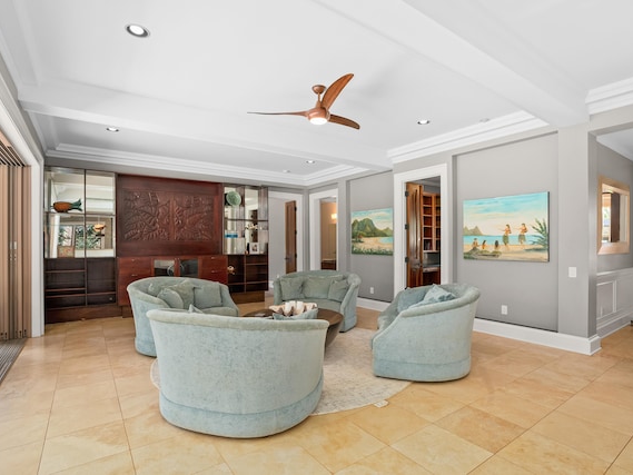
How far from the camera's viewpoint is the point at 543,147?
4.47 metres

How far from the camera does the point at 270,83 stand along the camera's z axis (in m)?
3.64

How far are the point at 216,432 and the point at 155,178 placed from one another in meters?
5.53

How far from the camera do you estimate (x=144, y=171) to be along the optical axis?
6575 millimetres

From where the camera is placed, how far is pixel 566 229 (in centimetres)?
417

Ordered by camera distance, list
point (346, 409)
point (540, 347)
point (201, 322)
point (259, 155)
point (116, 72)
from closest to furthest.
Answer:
point (201, 322), point (346, 409), point (116, 72), point (540, 347), point (259, 155)

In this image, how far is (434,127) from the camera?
495 centimetres

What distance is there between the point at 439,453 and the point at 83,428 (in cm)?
238

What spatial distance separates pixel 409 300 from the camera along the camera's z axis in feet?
13.8

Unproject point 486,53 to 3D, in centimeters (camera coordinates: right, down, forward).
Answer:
(120, -129, 257)

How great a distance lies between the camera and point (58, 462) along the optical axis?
222 cm

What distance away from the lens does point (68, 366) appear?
3891 millimetres

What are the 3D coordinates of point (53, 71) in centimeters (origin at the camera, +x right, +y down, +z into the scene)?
(-237, -150, 343)

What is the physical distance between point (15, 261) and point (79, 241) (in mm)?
1247

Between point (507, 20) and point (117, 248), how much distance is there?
640cm

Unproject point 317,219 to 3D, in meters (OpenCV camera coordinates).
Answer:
(0.03, -0.41, 8.49)

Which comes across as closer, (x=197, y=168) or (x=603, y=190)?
(x=603, y=190)

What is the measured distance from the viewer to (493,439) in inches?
93.7

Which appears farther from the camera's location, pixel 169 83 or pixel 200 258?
pixel 200 258

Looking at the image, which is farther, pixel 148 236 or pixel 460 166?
pixel 148 236

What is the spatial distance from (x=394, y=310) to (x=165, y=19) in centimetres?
353

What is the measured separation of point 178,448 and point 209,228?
5.48 metres

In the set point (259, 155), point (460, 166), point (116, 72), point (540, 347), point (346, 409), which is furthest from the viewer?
point (259, 155)
